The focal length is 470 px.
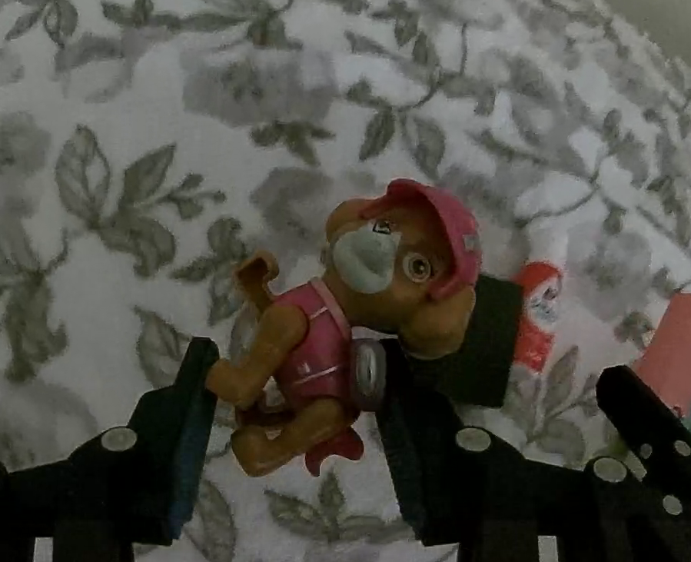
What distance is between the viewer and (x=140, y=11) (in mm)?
209

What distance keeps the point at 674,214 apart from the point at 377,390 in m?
0.282

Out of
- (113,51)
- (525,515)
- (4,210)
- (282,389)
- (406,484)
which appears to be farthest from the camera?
(113,51)

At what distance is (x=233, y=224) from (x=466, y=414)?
12.7 cm

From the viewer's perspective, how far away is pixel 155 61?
0.628 ft

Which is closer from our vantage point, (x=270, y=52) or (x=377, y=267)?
(x=377, y=267)

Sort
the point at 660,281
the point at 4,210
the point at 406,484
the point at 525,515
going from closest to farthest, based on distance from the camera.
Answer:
the point at 525,515 → the point at 406,484 → the point at 4,210 → the point at 660,281

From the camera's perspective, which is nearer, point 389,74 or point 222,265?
point 222,265

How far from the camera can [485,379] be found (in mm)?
173

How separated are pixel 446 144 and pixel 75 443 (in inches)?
8.32

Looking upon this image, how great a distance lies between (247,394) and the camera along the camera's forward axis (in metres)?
0.098

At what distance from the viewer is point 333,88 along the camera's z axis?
21.5 centimetres

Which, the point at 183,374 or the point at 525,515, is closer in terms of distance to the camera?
the point at 525,515

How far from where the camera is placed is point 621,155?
267mm

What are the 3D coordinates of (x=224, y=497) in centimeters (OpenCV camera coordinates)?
(-4.3, 8.2, 16.0)

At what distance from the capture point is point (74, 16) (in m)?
0.198

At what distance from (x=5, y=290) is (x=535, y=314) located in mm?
222

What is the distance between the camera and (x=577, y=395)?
0.211 m

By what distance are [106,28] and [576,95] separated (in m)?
0.293

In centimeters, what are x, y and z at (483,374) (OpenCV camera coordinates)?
(5.3, 3.6, 17.3)

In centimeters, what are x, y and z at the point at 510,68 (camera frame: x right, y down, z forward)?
(10.7, -12.9, 26.2)

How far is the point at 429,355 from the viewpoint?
0.111 m
